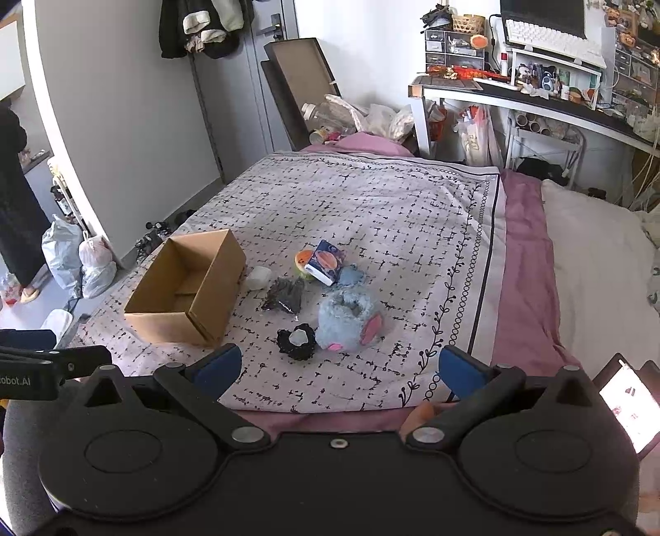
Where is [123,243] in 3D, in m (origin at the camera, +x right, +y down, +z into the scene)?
(-1.168, -0.152, 1.375)

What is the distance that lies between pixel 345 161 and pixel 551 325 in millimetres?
712

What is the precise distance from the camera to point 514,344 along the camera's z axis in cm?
37.0

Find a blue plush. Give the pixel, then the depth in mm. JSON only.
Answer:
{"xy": [351, 318], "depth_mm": 384}

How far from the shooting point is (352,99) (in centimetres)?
126.7

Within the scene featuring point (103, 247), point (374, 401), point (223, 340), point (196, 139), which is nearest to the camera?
point (374, 401)

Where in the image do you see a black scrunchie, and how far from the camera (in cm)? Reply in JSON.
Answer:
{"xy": [297, 341], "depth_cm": 41.3}

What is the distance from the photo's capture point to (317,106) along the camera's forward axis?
104.6 centimetres

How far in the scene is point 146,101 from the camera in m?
1.228

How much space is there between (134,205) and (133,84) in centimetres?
67.1

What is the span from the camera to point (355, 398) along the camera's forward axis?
1.172ft

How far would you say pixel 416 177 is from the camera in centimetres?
75.1

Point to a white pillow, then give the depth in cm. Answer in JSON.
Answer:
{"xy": [598, 268], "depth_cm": 46.4}

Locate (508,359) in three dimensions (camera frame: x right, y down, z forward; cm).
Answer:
(23.0, 11.8, 35.9)

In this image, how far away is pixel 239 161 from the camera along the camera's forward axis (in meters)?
1.799

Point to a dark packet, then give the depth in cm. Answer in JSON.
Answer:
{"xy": [285, 295], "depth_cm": 46.9}

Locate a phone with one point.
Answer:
[629,402]

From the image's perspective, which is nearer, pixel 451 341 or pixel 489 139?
pixel 451 341

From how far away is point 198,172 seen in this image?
1.763m

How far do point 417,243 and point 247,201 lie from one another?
18.55 inches

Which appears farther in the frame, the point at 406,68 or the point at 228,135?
the point at 228,135

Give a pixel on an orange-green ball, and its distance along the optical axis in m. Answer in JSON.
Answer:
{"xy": [303, 261], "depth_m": 0.521}

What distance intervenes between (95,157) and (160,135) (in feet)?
1.428
